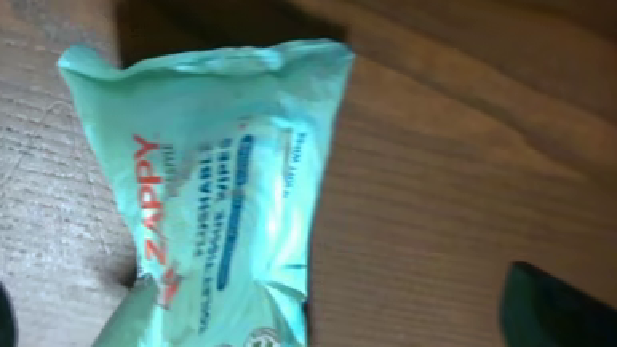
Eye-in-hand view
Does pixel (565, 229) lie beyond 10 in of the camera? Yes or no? No.
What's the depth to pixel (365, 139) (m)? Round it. Around 0.18 m.
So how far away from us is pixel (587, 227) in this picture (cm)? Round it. About 22 cm.
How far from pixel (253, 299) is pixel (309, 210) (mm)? approx 33 mm
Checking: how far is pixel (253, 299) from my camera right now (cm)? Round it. Looks like 17 cm.
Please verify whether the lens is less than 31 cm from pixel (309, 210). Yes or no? Yes.
